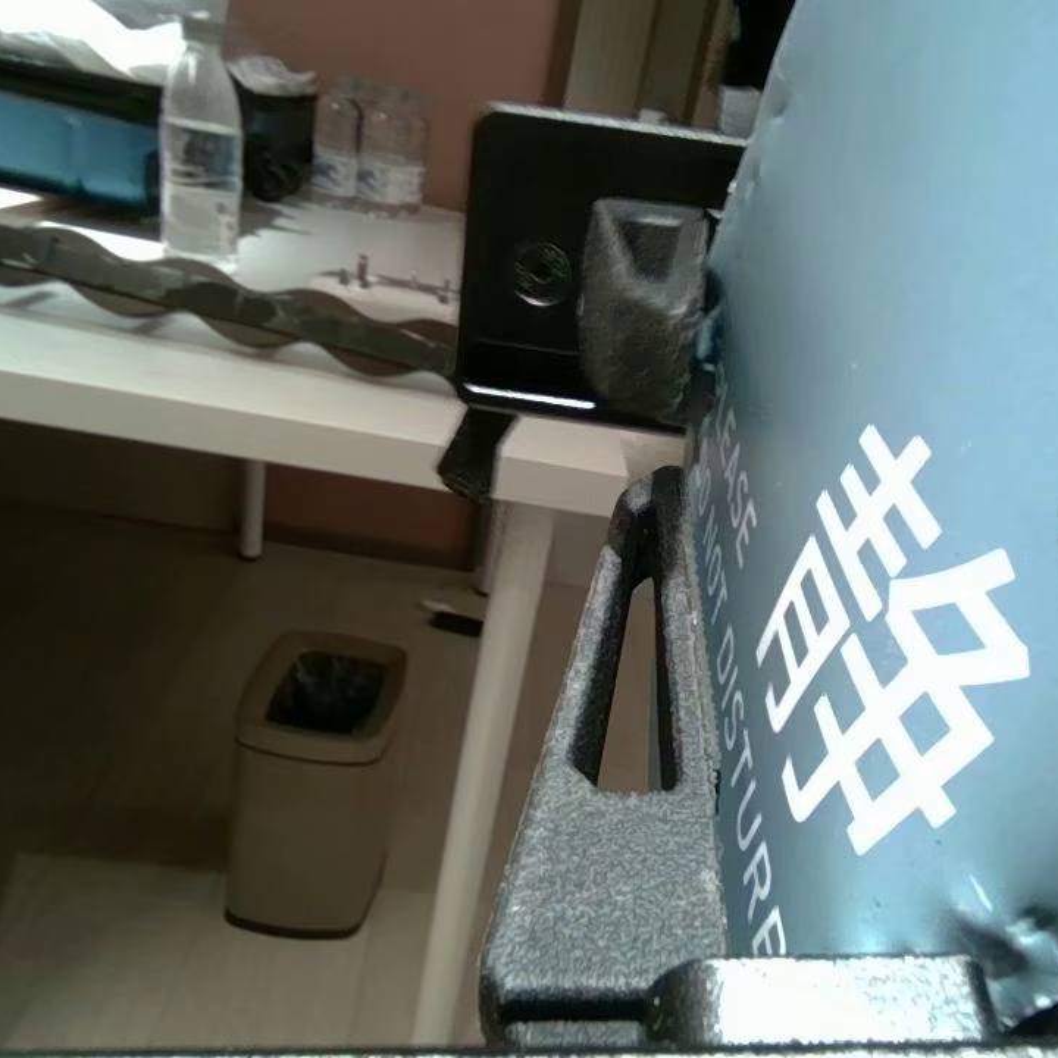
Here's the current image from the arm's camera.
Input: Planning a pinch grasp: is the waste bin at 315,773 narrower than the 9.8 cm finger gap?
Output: No
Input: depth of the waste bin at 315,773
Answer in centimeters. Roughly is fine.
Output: 104
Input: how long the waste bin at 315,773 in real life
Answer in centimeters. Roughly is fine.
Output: 36
